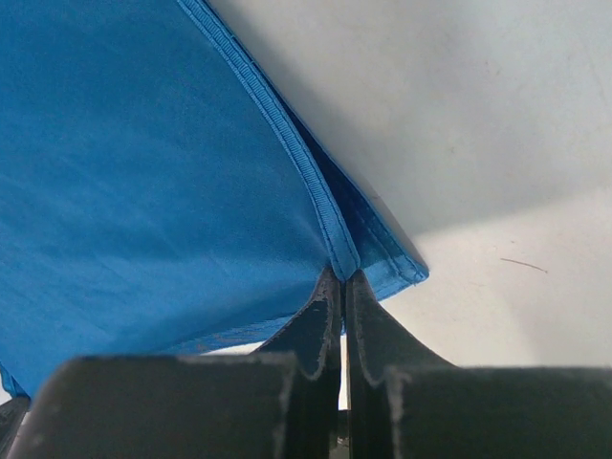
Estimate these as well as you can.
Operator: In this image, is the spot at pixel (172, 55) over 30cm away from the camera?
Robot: no
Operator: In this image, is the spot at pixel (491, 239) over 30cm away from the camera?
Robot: no
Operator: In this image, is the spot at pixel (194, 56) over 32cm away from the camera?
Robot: no
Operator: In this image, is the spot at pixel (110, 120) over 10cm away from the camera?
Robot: yes
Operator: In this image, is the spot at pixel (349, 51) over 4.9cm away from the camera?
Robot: yes
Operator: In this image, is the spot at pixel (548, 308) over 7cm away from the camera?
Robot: yes
